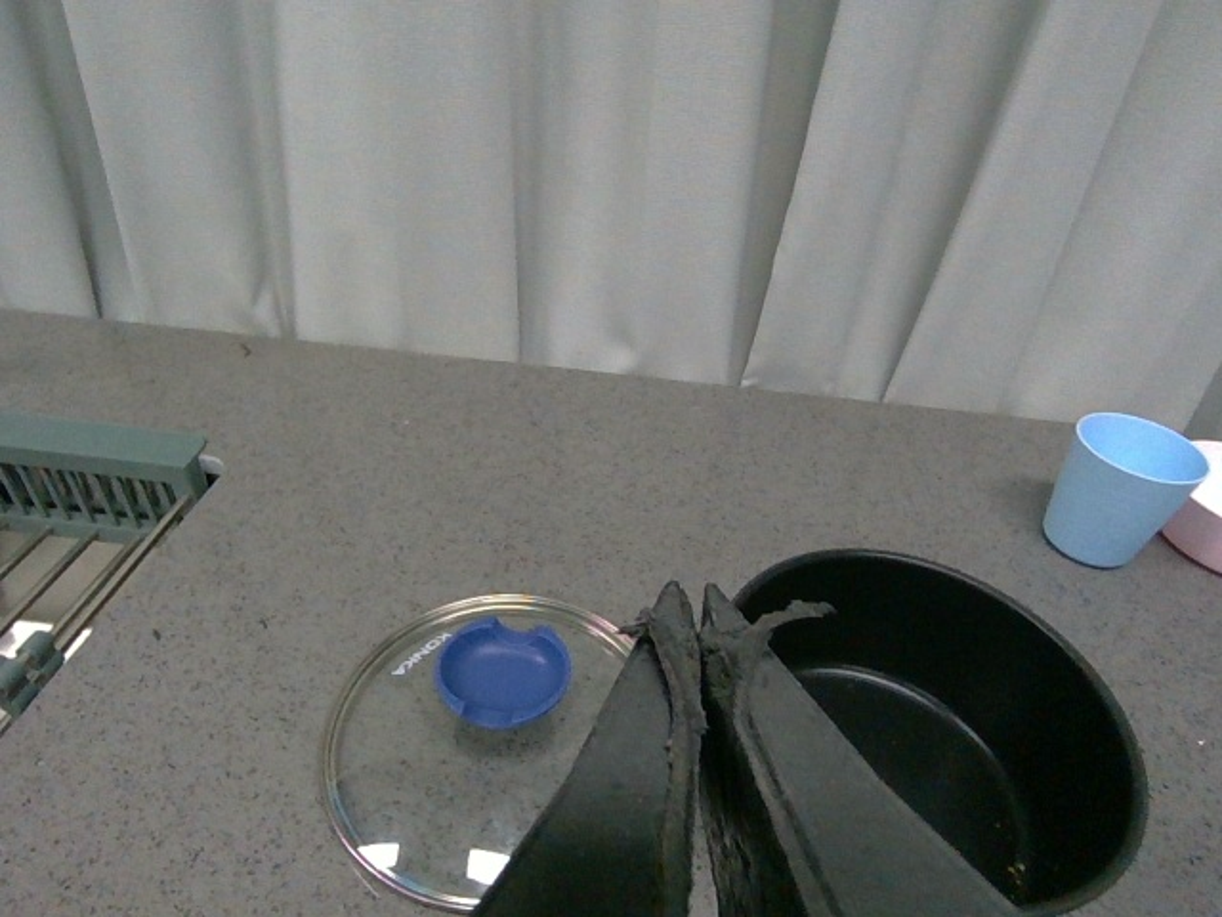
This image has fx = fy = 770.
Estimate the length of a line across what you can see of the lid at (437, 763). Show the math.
Actual size ≈ 16.5 cm
Edge pixels: (376, 877), (528, 596)
Size in the image = √((528 − 376)² + (877 − 596)²) = 319 px
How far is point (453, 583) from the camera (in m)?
0.46
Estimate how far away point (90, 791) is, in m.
0.34
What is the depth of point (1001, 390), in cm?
65.2
